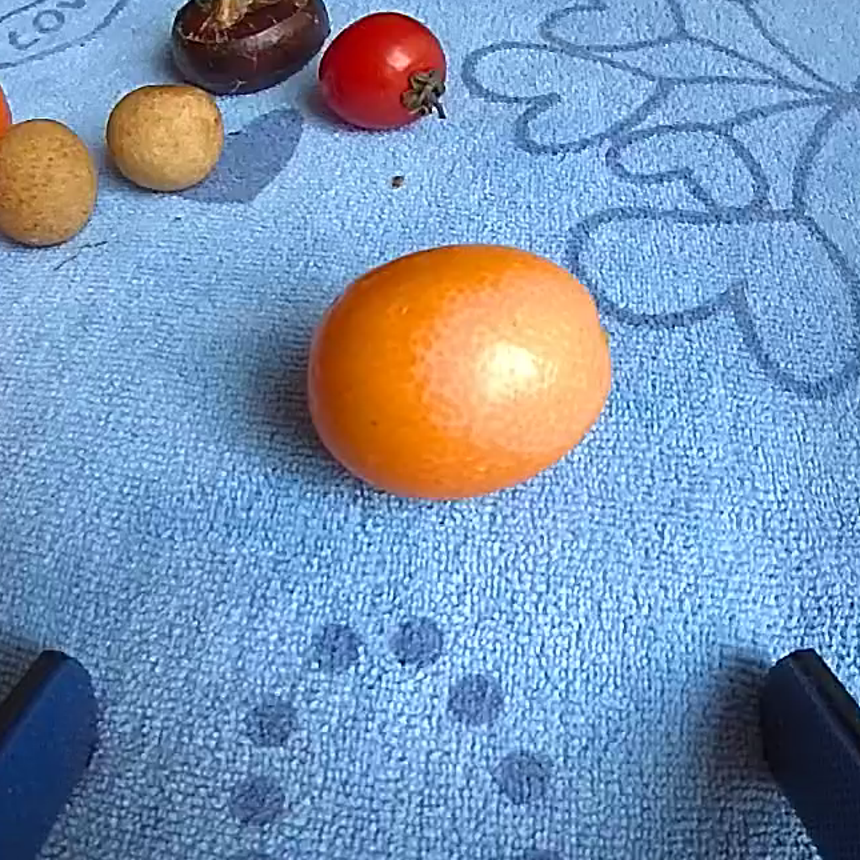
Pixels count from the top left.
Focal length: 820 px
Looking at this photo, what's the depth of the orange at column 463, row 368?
10.6 cm
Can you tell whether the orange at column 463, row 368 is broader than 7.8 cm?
no
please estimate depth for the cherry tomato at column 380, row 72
16.8 cm
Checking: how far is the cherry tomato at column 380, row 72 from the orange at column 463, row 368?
9.5 cm
